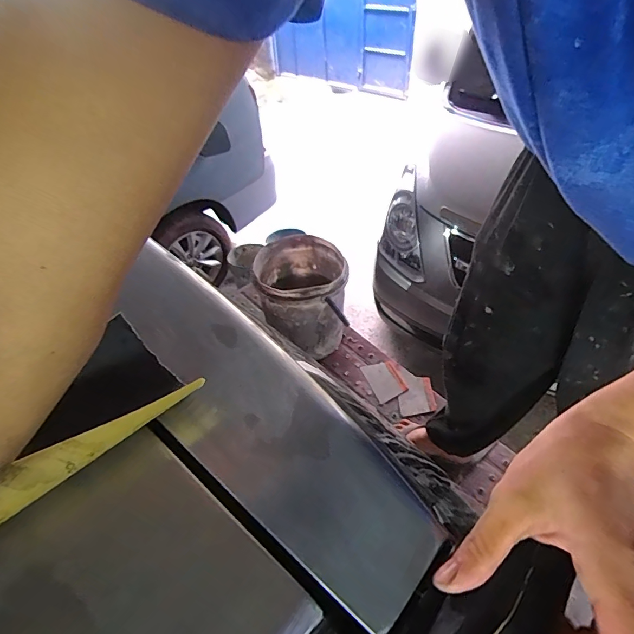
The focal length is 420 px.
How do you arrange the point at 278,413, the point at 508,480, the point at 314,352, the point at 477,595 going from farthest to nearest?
the point at 314,352, the point at 278,413, the point at 508,480, the point at 477,595

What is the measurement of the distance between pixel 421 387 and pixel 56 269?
121.0cm

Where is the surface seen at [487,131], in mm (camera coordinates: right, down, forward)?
(851, -924, 2081)

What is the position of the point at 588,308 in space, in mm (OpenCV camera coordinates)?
(336, -11, 518)

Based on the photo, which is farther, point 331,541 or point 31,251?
point 331,541

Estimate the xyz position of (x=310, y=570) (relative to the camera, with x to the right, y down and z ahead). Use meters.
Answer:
(-0.004, 0.143, 0.235)

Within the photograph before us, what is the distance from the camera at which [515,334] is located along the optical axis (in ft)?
2.127

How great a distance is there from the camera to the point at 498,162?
2.053 meters

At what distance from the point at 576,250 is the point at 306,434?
0.422 metres

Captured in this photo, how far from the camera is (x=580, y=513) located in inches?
7.89

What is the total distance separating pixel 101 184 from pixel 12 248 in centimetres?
3.4

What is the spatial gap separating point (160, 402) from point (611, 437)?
0.261 meters

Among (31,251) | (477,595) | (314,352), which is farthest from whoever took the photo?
(314,352)

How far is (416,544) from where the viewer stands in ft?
0.815

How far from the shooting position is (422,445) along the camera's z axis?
1.045 metres

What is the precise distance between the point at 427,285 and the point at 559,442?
6.127ft

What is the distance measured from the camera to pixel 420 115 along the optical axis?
2223 millimetres

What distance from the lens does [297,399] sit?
0.304m

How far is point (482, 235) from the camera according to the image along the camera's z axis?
25.13 inches

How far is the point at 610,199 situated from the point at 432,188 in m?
1.968

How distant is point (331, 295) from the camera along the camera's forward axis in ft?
3.835

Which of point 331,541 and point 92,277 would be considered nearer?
point 92,277

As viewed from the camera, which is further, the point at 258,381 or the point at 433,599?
the point at 258,381
